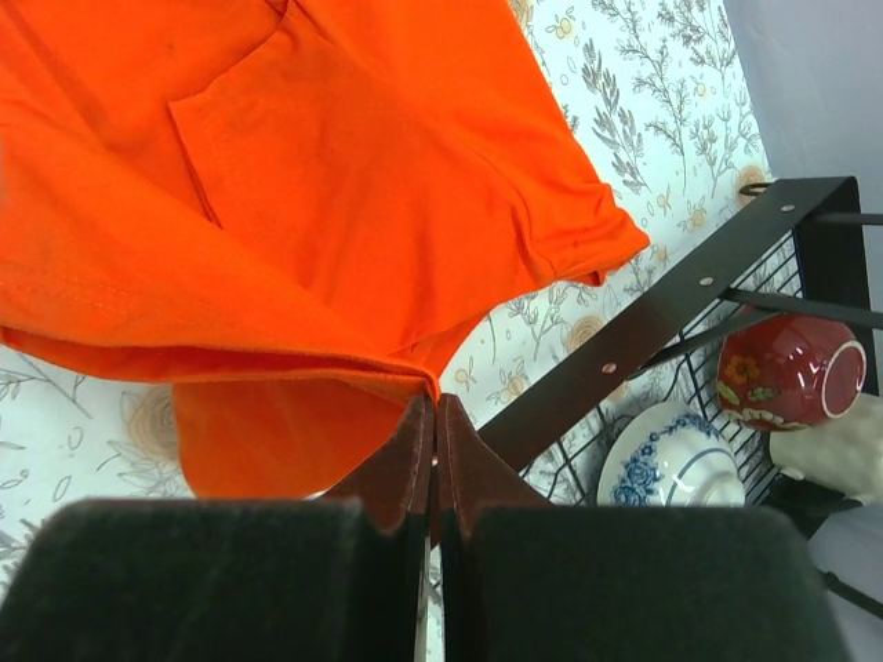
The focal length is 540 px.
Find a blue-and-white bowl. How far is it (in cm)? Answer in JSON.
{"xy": [669, 458], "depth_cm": 35.8}
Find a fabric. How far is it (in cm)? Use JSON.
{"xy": [255, 189], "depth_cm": 26.6}
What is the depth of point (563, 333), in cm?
37.4
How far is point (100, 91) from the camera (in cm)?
23.3
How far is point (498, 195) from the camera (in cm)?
31.5
